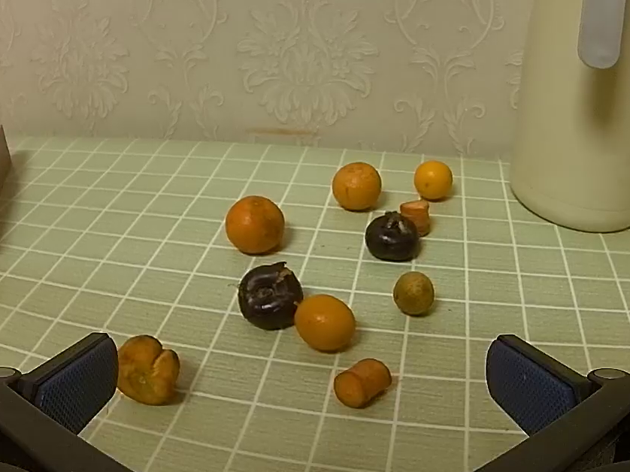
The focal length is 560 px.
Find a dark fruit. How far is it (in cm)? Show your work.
Pixel: (268, 293)
Edge pixels: (265, 264), (275, 329)
Apparent size = √((275 − 265)² + (329 − 264)²) = 66 px
Actual size ≈ 3.9 cm
Depth = focal length × actual size / apparent size = 560 × 3.9 / 66 = 33.1 cm
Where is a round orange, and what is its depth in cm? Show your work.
Pixel: (252, 222)
Edge pixels: (225, 225), (284, 225)
Apparent size = 284 − 225 = 59 px
Actual size ≈ 4.2 cm
Depth = focal length × actual size / apparent size = 560 × 4.2 / 59 = 39.9 cm
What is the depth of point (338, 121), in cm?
55.3
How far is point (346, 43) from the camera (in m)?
0.51
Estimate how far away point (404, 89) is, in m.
0.52
